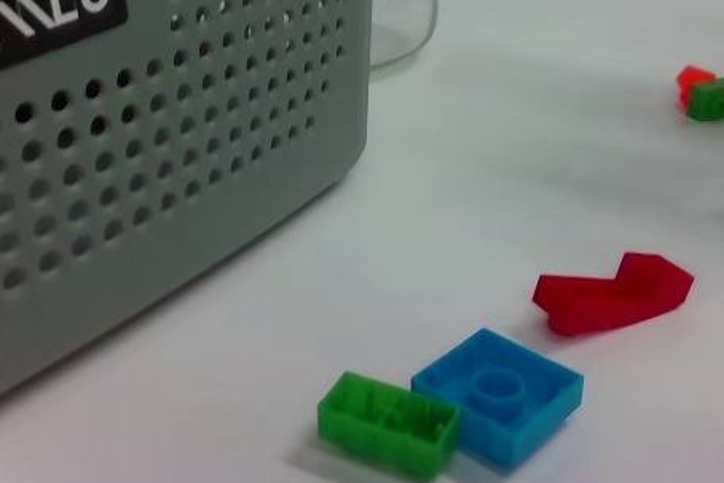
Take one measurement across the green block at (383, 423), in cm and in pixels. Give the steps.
Real span ~ 3.4 cm
Edge pixels: (321, 401), (453, 449)
Span in pixels = sqrt((453 - 321)**2 + (449 - 401)**2) = 140 px
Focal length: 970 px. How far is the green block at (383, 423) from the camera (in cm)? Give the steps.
Distance = focal length * real span / span in pixels = 970 * 3.4 / 140 = 23.6 cm
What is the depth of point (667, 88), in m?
0.484
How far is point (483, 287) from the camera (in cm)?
31.2
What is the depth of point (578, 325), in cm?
28.4
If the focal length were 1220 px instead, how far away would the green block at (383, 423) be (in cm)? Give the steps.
Distance = focal length * real span / span in pixels = 1220 * 3.4 / 140 = 29.6 cm
